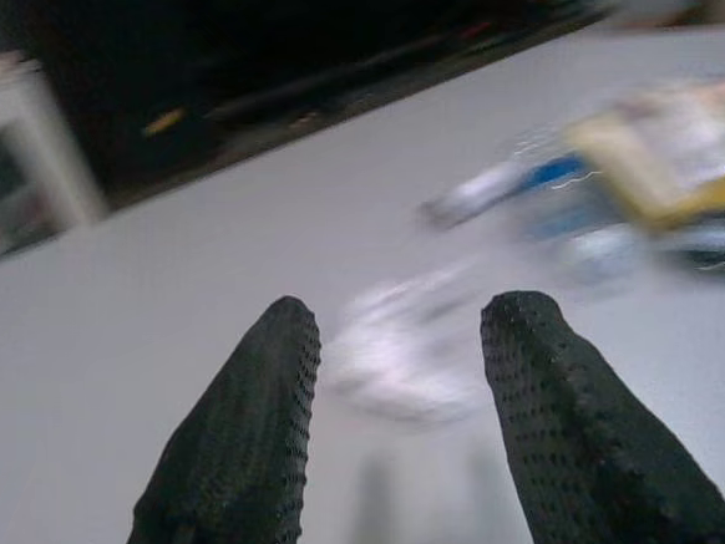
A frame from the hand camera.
[request] Could you estimate how far the white scrap @ (393, 357) is from the camera (centimeters)? Answer in a sentence.
[reply] Looking through the camera, the white scrap @ (393, 357) is about 29.9cm away.
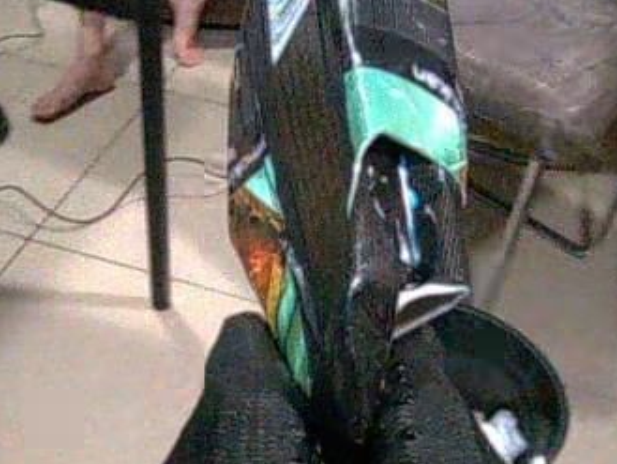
[request] Could you estimate how far the packet @ (344, 113) is from the camera (centimeters)? Answer in a sentence.
[reply] Looking through the camera, the packet @ (344, 113) is about 7.5cm away.
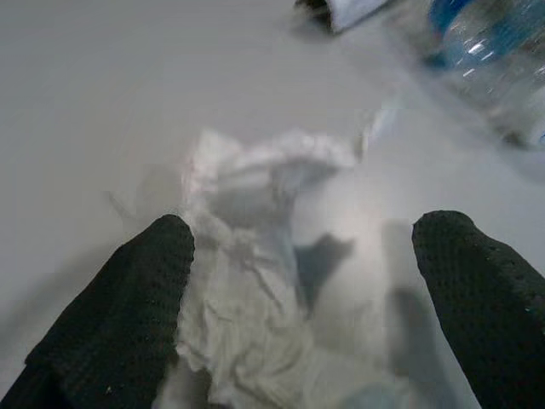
[request] Could you estimate how far the crumpled white tissue @ (256, 290) is from the camera (centimeters)? Answer in a sentence.
[reply] Looking through the camera, the crumpled white tissue @ (256, 290) is about 9.7cm away.
